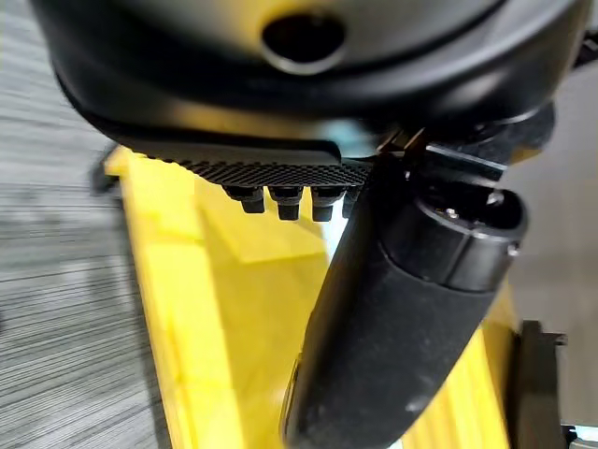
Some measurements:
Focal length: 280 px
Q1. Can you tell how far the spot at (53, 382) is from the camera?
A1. 480 millimetres

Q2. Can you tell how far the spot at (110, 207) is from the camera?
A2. 588 millimetres

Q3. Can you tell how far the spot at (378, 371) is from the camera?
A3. 95 millimetres

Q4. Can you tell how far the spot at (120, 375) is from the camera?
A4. 552 millimetres

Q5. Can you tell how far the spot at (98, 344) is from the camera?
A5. 535 millimetres

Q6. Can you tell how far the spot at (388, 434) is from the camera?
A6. 105 millimetres

